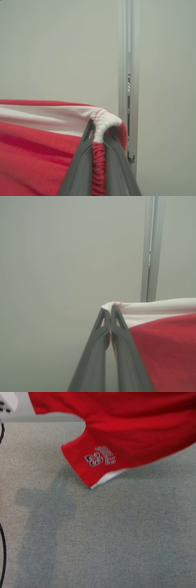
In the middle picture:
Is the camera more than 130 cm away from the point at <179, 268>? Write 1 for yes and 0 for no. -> 0
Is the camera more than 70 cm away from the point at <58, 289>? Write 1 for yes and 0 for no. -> 0
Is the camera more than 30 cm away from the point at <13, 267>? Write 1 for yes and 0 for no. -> 1
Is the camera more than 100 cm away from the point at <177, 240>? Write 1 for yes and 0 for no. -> 0
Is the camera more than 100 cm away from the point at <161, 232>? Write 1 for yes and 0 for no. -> 0
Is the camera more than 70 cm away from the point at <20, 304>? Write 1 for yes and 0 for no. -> 0
